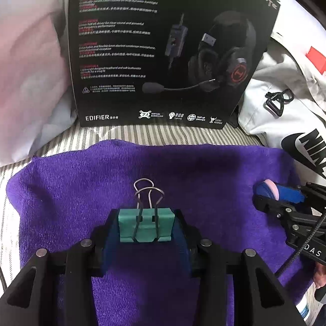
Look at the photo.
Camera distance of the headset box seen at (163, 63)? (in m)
Depth: 0.130 m.
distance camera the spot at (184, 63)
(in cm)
Around 13.4 cm.
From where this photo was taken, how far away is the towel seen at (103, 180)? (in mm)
Roughly 118 mm from the viewpoint.
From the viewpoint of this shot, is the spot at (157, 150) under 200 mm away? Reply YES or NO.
YES
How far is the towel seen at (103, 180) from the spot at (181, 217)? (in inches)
I get 2.7 in.
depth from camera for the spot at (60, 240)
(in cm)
Approximately 8.8 cm.
